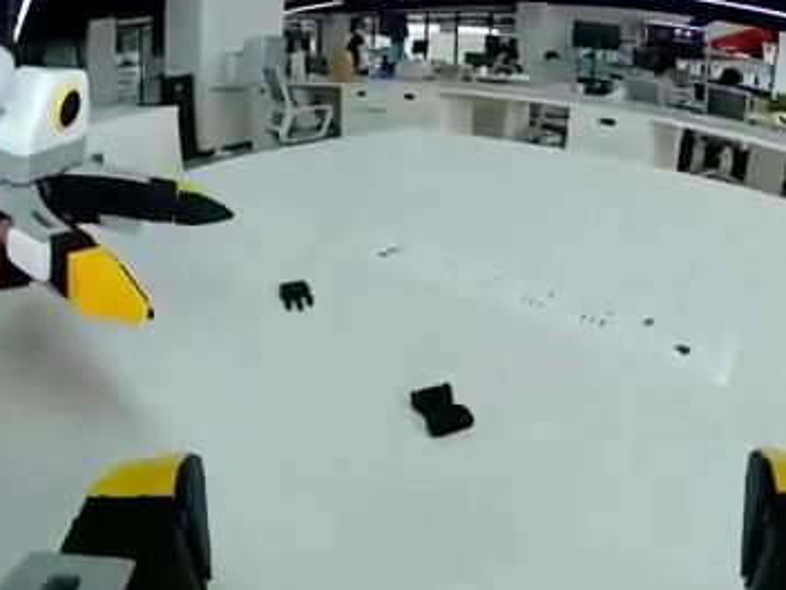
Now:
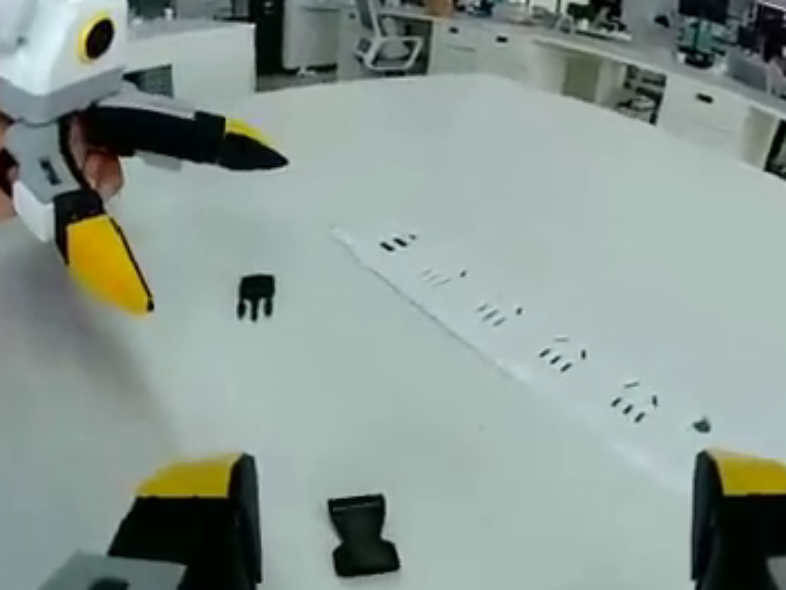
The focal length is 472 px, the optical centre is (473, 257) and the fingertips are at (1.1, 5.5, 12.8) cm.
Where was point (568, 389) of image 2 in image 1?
[561, 319]
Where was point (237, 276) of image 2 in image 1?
[272, 287]
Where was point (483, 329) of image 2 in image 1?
[482, 292]
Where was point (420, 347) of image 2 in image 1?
[441, 307]
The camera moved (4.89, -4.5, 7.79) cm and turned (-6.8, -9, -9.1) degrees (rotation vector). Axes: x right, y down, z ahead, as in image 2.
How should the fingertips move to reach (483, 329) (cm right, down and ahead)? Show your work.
Same point in image 1: (482, 292)
Lens distortion: small
Corrected for the turn = (482, 292) rotated by (6.8, 9, 9.1) degrees = (555, 243)
Disparity in y = 243 - 329 = -86 px
Pixels from centre = 243 - 257 = -14 px
Depth = (focal length × move down - pixels from centre × move ahead) / disparity = (472 × (-4.5) - (-14) × 7.79) / (-86) = (-2124 - (-109.06)) / (-86) = -2014.94 / (-86) = 23.4 cm
Right of the camera = (x - centre x) × depth / focal length = (483 - 473) × 23.4 / 472 = 0.5 cm
Down from the camera = (y - centre y) × depth / focal length = (329 - 257) × 23.4 / 472 = 3.6 cm
Offset = (right, down, depth) - fingertips = (0.5, 3.6, 23.4) - (1.1, 5.5, 12.8) = (-0.6, -1.9, 10.6) cm
If I closed now, would that point be between the fingertips? no
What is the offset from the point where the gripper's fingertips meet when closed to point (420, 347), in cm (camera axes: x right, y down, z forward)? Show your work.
Same point in image 1: (441, 307)
Lens distortion: small
Corrected for the turn = (441, 307) rotated by (6.8, 9, 9.1) degrees = (512, 251)
Disparity in y = 251 - 347 = -96 px
Pixels from centre = 251 - 257 = -6 px
Depth = (focal length × move down - pixels from centre × move ahead) / disparity = (472 × (-4.5) - (-6) × 7.79) / (-96) = (-2124 - (-46.74)) / (-96) = -2077.26 / (-96) = 21.6 cm
Right of the camera = (x - centre x) × depth / focal length = (420 - 473) × 21.6 / 472 = -2.4 cm
Down from the camera = (y - centre y) × depth / focal length = (347 - 257) × 21.6 / 472 = 4.1 cm
Offset = (right, down, depth) - fingertips = (-2.4, 4.1, 21.6) - (1.1, 5.5, 12.8) = (-3.5, -1.4, 8.8) cm
If I closed now, would that point be between the fingertips? no
